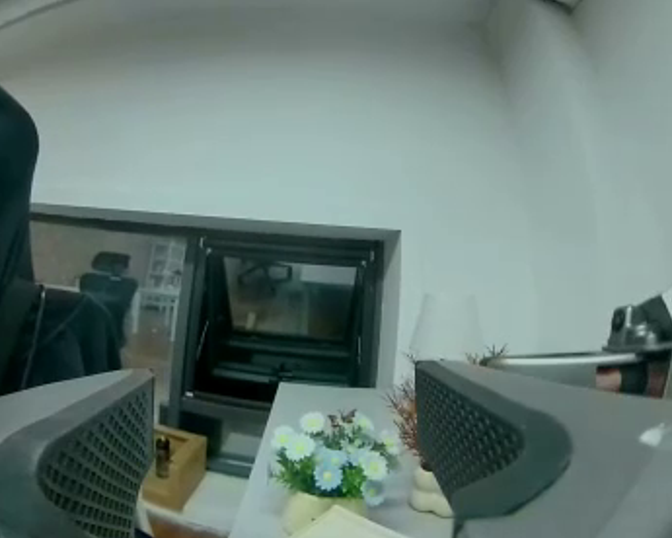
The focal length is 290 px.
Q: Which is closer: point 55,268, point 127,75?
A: point 127,75
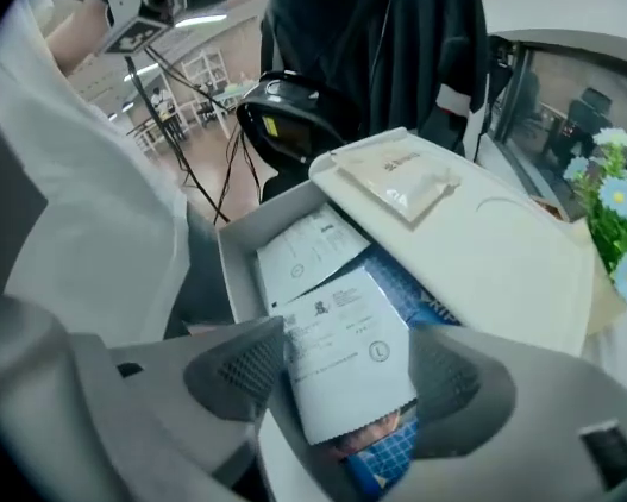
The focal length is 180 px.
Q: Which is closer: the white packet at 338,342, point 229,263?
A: the white packet at 338,342
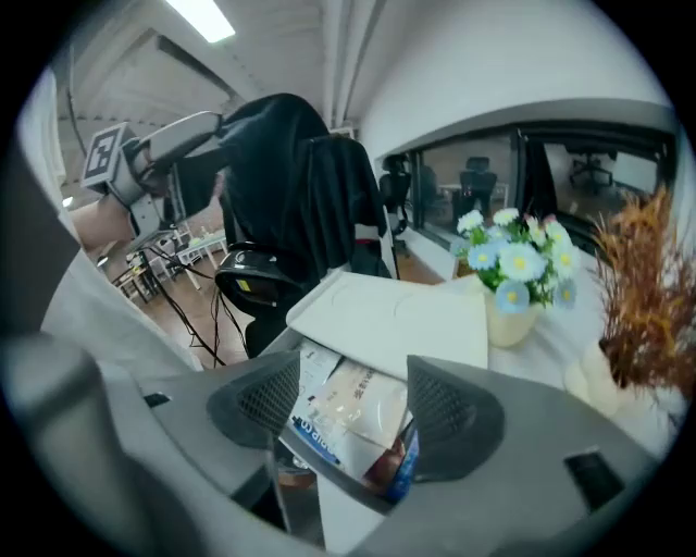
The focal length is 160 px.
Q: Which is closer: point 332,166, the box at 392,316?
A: the box at 392,316
